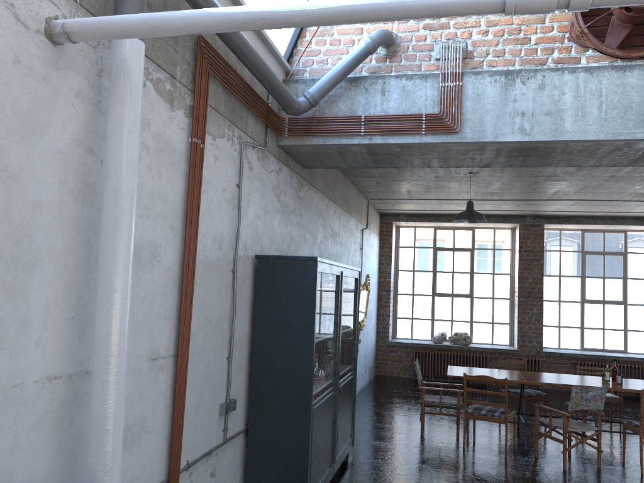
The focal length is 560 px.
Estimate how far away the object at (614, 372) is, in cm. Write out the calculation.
Edges: (614, 359), (614, 383)
Physical span ≈ 34.2 cm
Apparent span = 383 − 359 = 24 px
Depth = focal length × physical span / apparent span = 560 × 34.2 / 24 = 798.0 cm
